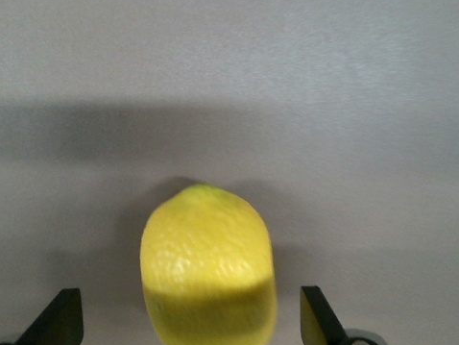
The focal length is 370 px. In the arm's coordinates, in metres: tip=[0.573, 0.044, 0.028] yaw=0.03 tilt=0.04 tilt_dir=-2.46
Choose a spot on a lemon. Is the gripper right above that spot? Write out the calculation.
Lemon: at (206, 263)
Going straight down, the gripper lands at: (192, 292)
Error right in the image ≈ 0.009 m
Error up in the image ≈ 0.023 m
Image right, in the arm's axes = (cos(yaw), sin(yaw)) = (cos(0.03), sin(0.03)) = (1.000, 0.030)
Image up, in the arm's axes = (-sin(yaw), cos(yaw)) = (-0.030, 1.000)
Move = error right · image right + error up · image up = 0.009 · (1.000, 0.030) + 0.023 · (-0.030, 1.000) = (0.008, 0.023) m
Goal = tip + move = (0.573, 0.044) + (0.008, 0.023) = (0.581, 0.067) m
Distance to move = √(0.008² + 0.023²) = 0.024 m
Lined up (within 0.02 m)? 0.024 ≥ 0.02, so no
